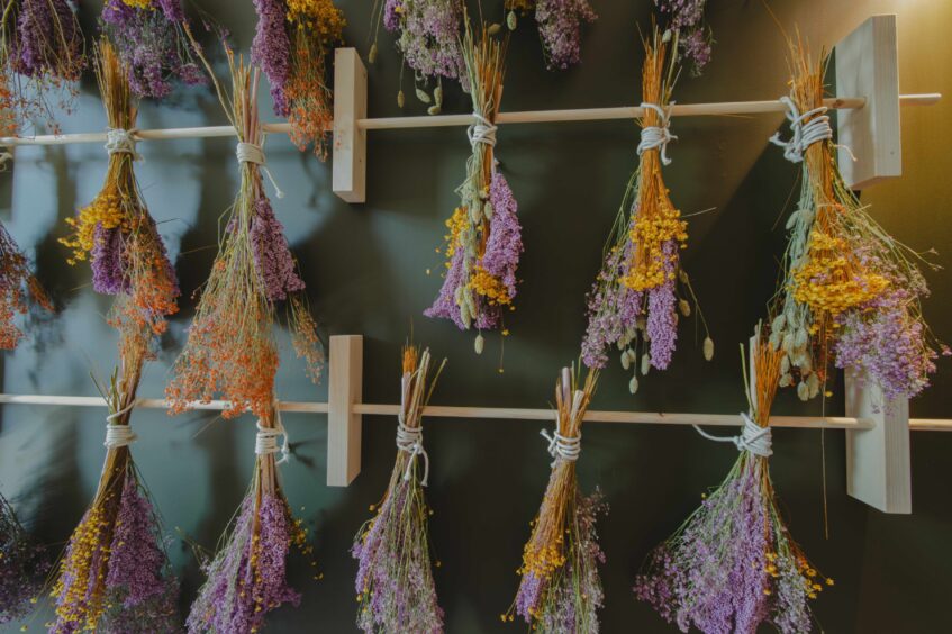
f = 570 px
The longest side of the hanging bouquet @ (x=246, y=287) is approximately 41.2 centimeters.
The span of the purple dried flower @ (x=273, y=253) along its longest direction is 12.9 centimeters.
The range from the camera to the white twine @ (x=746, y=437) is 66.2 centimeters.
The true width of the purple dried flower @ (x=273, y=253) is 4.5 centimeters.
